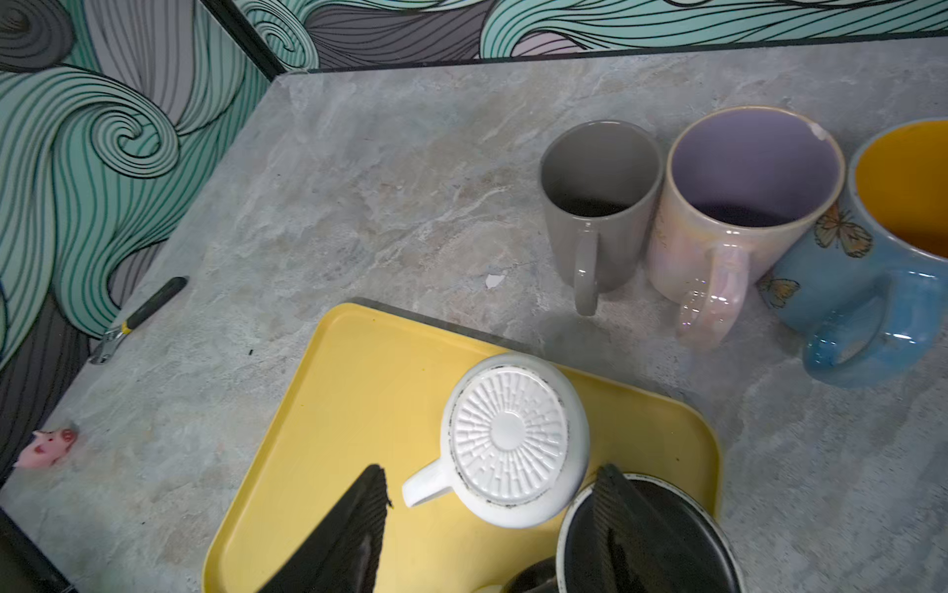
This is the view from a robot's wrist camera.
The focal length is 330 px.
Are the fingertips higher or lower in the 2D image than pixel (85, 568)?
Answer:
The fingertips are higher in the 2D image.
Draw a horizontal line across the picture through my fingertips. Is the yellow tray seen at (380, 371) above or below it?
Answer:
The yellow tray seen at (380, 371) appears above the fingertips in the picture.
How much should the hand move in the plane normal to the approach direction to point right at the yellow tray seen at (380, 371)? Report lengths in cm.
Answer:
Move 10.4cm to the left and 13.0cm down.
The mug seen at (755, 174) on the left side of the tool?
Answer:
nope
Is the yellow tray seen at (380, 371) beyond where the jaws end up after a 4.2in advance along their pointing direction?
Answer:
yep
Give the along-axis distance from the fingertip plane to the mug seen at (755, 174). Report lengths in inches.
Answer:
Roughly 7.2in ahead of the tips.
